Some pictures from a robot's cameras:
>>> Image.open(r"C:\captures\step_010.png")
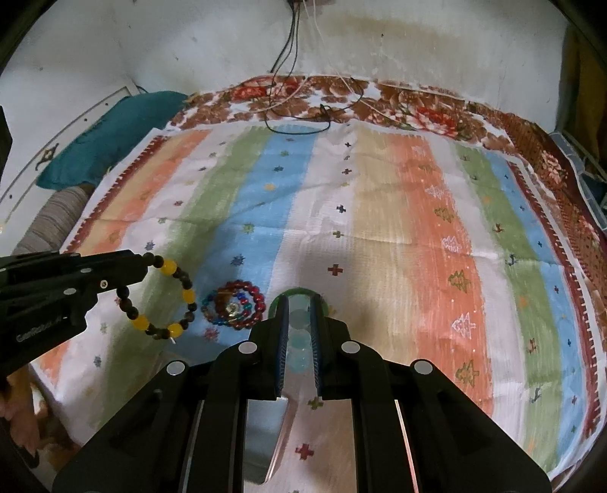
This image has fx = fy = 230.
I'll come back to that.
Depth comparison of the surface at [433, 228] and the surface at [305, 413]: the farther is the surface at [433, 228].
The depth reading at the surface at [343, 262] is 31.4 cm.
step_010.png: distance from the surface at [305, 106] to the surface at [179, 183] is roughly 47.0 cm
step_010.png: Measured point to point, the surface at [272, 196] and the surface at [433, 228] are 28.6 cm apart.
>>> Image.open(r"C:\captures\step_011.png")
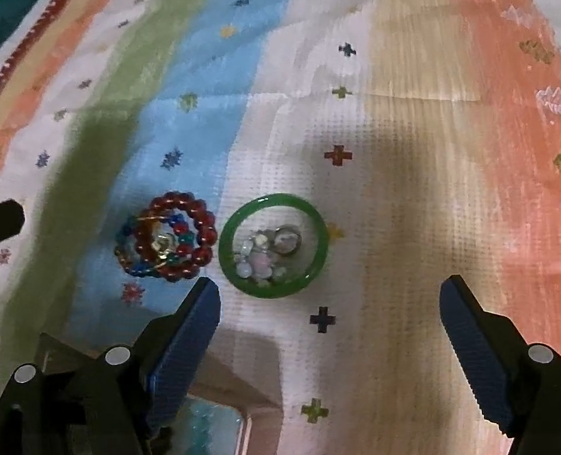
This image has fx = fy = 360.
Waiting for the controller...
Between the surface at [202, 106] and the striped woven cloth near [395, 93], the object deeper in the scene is the surface at [202, 106].
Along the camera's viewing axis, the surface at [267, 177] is 25.7 cm out.
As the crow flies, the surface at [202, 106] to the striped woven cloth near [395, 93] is 16.8 cm.
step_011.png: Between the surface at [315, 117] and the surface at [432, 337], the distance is 18.1 cm.
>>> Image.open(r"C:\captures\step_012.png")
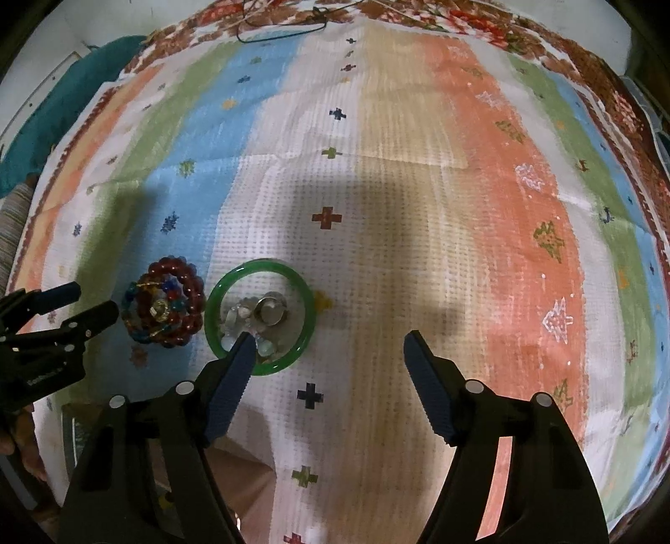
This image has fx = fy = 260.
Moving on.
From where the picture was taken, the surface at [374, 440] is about 12.6 cm away.
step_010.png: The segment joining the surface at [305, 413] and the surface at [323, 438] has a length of 3.5 cm.
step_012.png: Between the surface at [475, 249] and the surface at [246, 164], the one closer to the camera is the surface at [475, 249].
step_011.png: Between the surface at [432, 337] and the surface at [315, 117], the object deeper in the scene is the surface at [315, 117].
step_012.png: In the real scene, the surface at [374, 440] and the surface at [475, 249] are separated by 14.1 cm, point to point.
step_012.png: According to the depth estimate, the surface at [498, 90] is 23.5 cm from the camera.
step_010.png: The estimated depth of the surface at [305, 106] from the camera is 66.3 cm.
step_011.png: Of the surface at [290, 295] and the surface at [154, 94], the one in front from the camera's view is the surface at [290, 295].
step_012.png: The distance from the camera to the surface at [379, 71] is 24.0 cm.
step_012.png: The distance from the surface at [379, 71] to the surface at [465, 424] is 34.3 cm.
